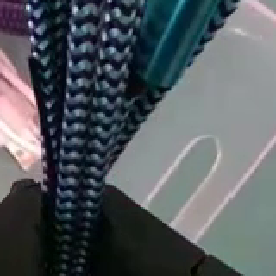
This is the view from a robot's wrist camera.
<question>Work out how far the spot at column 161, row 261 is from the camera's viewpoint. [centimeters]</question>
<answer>7.6 centimeters from the camera.</answer>
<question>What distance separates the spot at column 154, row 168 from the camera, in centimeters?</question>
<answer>Somewhere near 26.3 centimeters.</answer>
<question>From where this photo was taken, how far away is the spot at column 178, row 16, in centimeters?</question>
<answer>Close to 8.4 centimeters.</answer>
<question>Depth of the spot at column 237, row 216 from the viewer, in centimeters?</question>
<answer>About 28.3 centimeters.</answer>
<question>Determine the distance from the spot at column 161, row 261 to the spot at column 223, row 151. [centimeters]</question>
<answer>Just about 19.6 centimeters.</answer>
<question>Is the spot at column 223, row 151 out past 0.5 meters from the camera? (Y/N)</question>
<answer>N</answer>
